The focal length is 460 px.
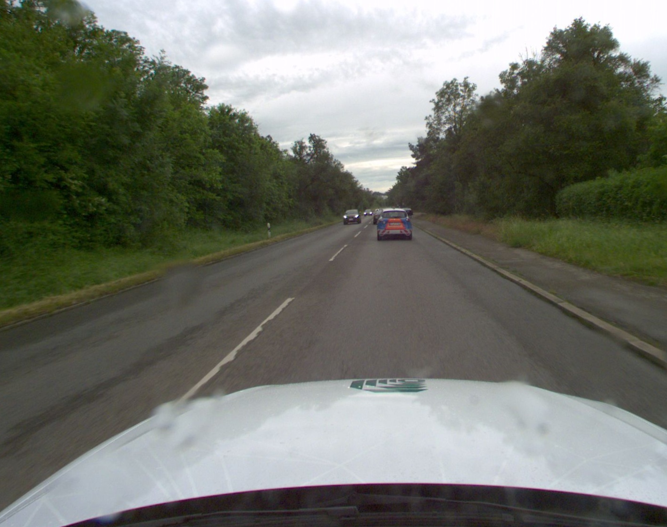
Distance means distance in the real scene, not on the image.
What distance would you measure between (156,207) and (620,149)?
67.0 ft

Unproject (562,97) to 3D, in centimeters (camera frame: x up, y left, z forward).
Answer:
(755, -1066, 1945)

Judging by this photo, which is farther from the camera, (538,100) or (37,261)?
(538,100)

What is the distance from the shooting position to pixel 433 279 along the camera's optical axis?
31.7 feet

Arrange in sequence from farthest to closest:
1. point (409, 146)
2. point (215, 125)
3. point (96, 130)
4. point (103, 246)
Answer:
point (409, 146)
point (215, 125)
point (103, 246)
point (96, 130)

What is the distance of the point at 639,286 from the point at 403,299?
13.0ft

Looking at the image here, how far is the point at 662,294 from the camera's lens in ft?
21.5

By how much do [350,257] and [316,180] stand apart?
43015 mm

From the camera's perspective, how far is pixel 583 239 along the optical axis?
1202 centimetres

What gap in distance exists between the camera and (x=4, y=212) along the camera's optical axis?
13.9 meters

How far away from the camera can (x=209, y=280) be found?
39.6 ft

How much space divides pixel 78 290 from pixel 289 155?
4392 cm

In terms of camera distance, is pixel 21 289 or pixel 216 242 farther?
pixel 216 242

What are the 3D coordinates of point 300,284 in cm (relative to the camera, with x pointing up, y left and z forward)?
(-39, 62, 966)

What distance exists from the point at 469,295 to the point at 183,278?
26.2 feet

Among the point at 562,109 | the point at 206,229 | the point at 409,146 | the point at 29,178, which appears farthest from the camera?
the point at 409,146

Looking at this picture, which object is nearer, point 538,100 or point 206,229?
point 538,100

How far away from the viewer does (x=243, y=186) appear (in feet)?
107

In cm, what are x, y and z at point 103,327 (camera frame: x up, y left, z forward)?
(-90, 339, 745)

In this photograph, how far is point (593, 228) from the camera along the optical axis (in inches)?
543

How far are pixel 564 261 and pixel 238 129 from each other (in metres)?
27.7

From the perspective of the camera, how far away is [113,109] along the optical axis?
16.3 meters

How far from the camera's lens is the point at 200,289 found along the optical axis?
10510 millimetres
